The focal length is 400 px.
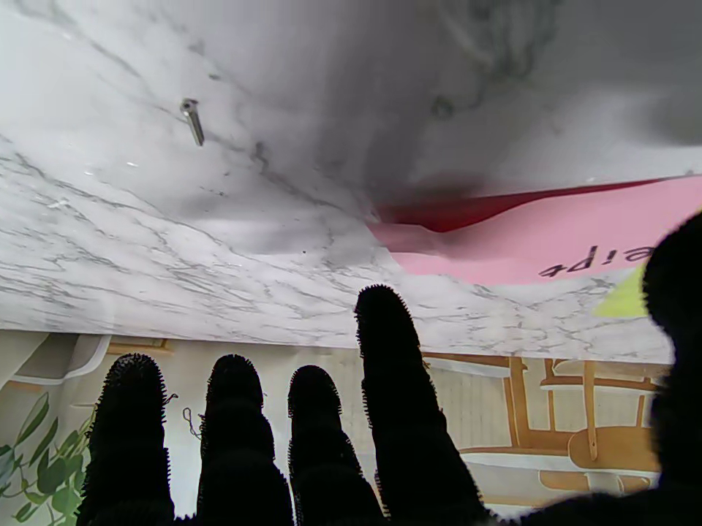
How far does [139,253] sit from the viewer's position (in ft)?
0.654

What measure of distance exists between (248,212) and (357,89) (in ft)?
0.245

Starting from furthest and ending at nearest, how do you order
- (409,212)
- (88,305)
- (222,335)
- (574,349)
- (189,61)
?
(222,335)
(574,349)
(88,305)
(409,212)
(189,61)

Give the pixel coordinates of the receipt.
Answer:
(556, 234)

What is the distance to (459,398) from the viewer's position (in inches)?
22.21

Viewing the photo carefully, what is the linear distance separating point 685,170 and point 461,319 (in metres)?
0.203

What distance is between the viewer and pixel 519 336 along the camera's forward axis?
348 mm

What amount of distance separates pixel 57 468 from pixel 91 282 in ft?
1.119

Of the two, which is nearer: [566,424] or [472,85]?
[472,85]

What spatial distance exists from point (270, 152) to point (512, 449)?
1.891ft

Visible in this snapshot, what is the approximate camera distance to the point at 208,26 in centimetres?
7.4

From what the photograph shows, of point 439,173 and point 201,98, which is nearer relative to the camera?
point 201,98

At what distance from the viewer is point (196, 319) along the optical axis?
14.54 inches

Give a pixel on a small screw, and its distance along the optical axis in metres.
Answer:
(193, 120), 0.098 metres

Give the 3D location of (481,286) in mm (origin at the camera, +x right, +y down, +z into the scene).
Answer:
(70, 13, 219)

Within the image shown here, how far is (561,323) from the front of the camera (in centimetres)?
28.9

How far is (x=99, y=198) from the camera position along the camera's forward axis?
0.467ft

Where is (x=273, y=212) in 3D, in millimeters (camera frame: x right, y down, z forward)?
(-29, -18, 146)

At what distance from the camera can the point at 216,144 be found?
109mm
